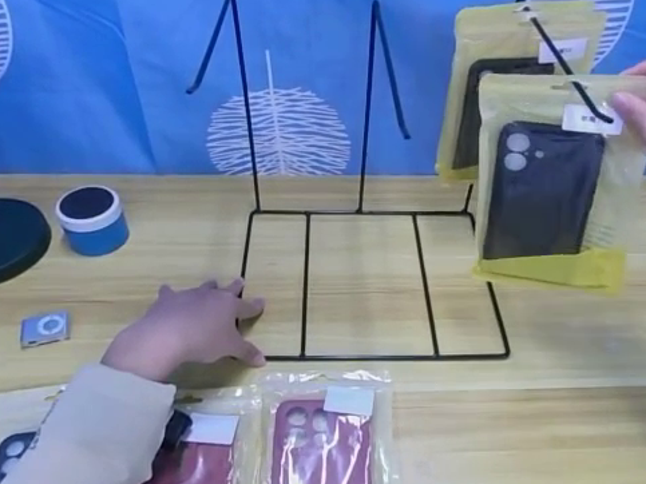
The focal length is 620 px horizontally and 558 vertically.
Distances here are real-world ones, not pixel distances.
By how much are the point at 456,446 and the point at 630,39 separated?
49.0 cm

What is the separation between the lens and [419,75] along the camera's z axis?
0.66 m

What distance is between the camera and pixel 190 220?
0.71m

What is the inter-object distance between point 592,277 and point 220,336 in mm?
301

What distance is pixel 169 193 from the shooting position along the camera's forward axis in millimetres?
748

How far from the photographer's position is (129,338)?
1.481 ft

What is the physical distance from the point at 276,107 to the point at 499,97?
323 millimetres

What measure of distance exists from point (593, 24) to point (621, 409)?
367 mm

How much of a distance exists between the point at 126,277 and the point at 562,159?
1.442 ft

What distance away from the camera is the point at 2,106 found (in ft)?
2.29

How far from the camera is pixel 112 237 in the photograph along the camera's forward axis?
66.8cm

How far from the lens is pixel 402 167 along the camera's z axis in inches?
30.84

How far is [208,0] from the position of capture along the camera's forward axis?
1.950ft

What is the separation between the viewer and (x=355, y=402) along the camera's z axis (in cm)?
53.9

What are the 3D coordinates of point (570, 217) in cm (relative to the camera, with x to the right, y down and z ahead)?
(18.9, -2.1, 46.7)

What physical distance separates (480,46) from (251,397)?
0.38 meters

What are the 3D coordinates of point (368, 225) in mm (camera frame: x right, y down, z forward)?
(52, -21, 708)

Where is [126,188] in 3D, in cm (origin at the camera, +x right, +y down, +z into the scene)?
(-23.5, -7.1, 75.1)
